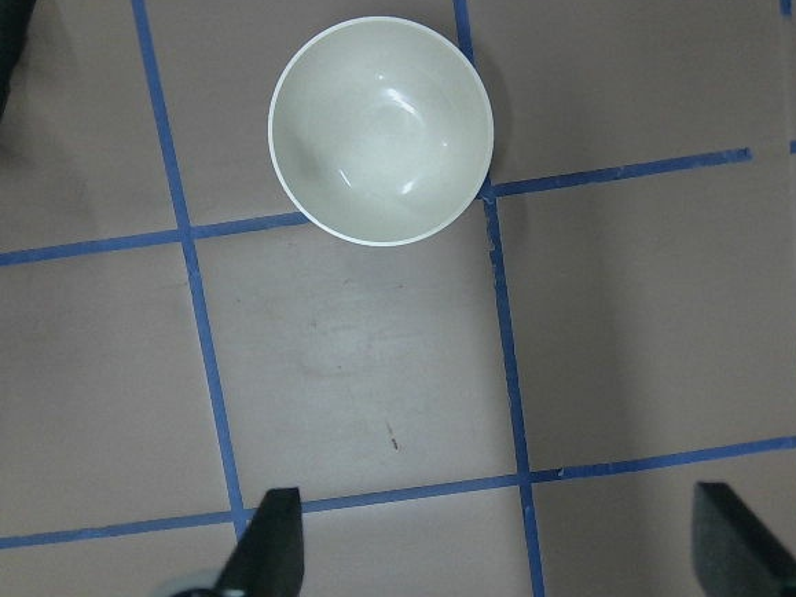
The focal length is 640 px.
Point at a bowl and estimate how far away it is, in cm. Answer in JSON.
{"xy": [382, 132], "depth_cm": 49.7}
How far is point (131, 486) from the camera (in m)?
0.531
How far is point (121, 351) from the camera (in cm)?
51.6
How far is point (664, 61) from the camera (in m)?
0.486
